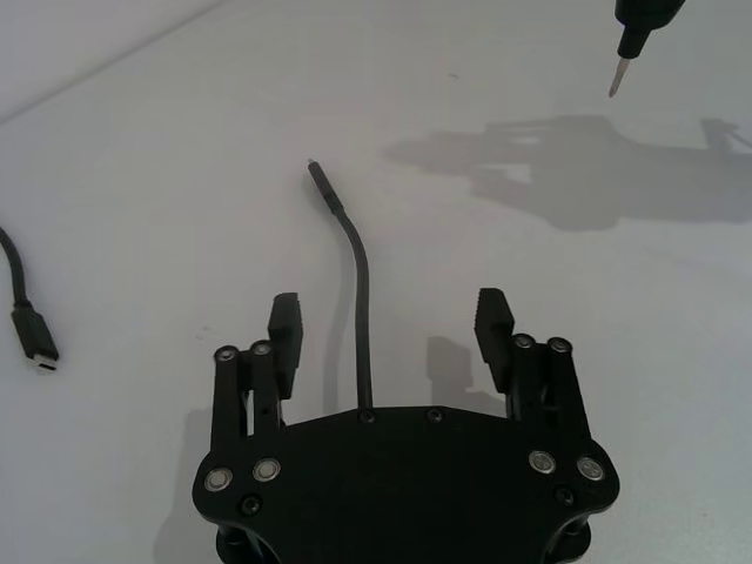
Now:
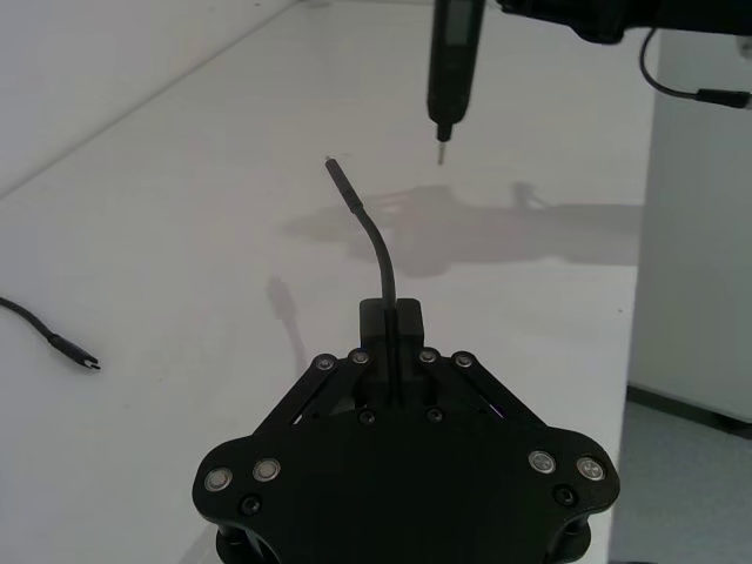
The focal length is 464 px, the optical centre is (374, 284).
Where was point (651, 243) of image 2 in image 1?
out of view
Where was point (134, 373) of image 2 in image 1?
[180, 315]
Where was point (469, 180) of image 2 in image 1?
[632, 112]
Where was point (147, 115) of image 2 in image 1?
[226, 24]
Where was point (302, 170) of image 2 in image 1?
[406, 89]
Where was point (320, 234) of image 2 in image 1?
[428, 165]
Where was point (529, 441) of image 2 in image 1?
on the gripper
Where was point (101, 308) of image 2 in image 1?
[150, 231]
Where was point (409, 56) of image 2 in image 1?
out of view
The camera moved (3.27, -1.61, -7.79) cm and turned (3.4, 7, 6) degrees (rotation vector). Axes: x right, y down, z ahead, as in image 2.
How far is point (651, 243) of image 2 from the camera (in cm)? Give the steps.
Same point in image 1: out of view, so can't triangulate
Estimated depth ≈ 76.3 cm
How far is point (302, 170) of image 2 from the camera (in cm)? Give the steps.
Same point in image 1: (406, 89)
Lens distortion: small
With the camera's turn undone = (406, 89) rotated by (-3.4, -7, -6) degrees = (331, 121)
Shift in y = 121 - 170 = -49 px
Pixels from centre = 121 - 284 = -163 px
Depth = (focal length · move down - pixels from centre · move ahead) / shift = (464 · (-1.61) - (-163) · (-7.79)) / (-49) = (-747.04 - 1269.77) / (-49) = -2016.81 / (-49) = 41.2 cm
